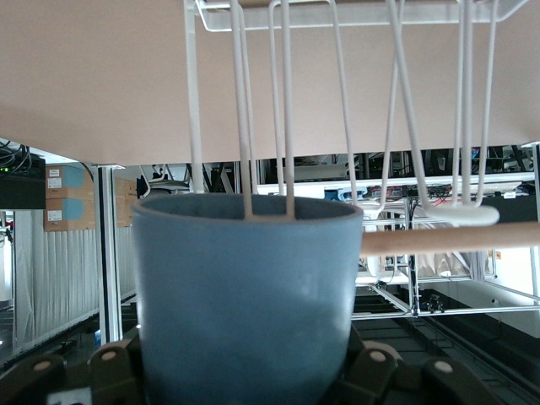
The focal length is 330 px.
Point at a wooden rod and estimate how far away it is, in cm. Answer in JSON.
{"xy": [524, 234], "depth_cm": 16.9}
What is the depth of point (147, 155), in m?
0.750
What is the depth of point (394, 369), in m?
0.103
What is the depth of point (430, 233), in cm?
17.0
